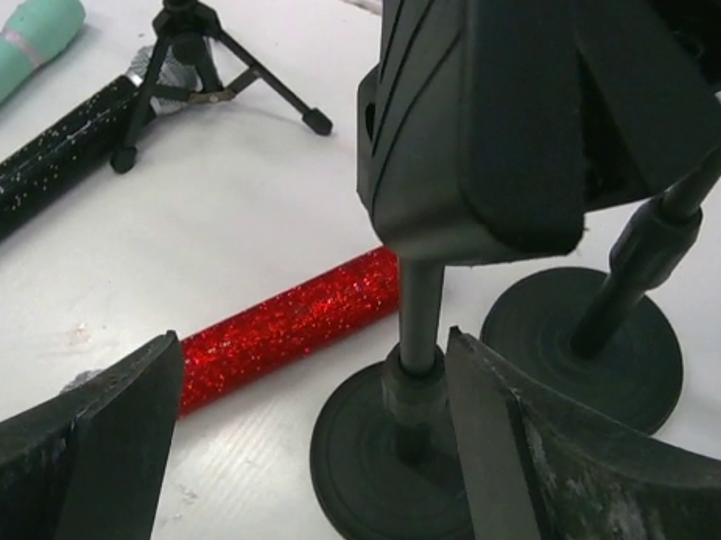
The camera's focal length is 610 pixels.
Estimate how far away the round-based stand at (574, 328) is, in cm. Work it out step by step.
Real size ≈ 10.5 cm
Edge pixels: (506, 291), (680, 387)
Apparent size = √((680 − 506)² + (387 − 291)²) = 199 px
Depth = focal length × real size / apparent size = 610 × 10.5 / 199 = 32.2 cm
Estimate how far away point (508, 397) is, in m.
0.100
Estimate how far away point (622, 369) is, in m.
0.329
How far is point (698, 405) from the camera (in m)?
0.333
